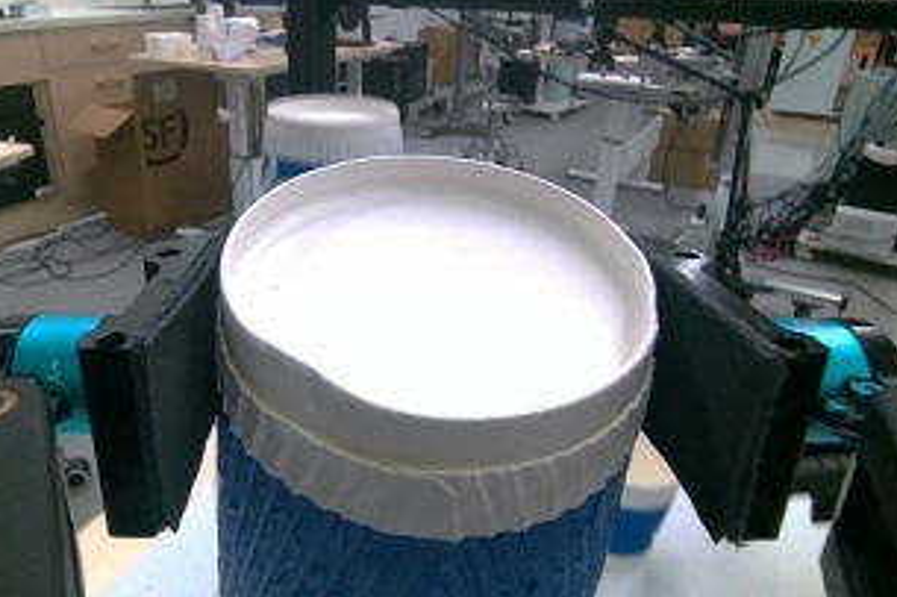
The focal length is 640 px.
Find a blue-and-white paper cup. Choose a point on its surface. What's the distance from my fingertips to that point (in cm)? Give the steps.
Where the fingertips would meet: pixel (416, 312), depth: about 11.4 cm
Blue-and-white paper cup: pixel (436, 319), depth: about 8.8 cm
Forward = object depth - fingertip depth = 8.8 - 11.4 = -2.6 cm
Right of the fingertips: about 0.1 cm
Down from the fingertips: about -0.1 cm
Distance = sqrt(forward^2 + right^2 + down^2) = sqrt((-2.6)^2 + 0.1^2 + (-0.1)^2) = 2.6 cm
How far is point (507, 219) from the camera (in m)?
0.112
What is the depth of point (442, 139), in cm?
396.1
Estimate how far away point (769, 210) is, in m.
2.735
